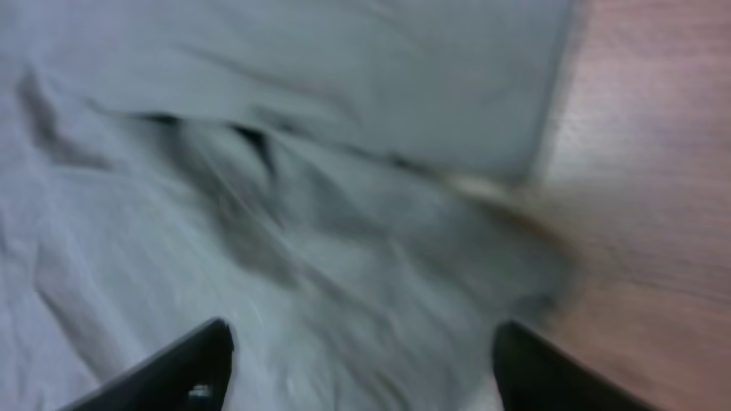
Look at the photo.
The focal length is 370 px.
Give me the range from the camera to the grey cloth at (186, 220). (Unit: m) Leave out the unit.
0.200

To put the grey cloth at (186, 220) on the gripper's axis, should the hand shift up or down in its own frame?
down

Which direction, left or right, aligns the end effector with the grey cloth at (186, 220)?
left

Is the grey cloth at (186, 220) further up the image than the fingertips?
yes

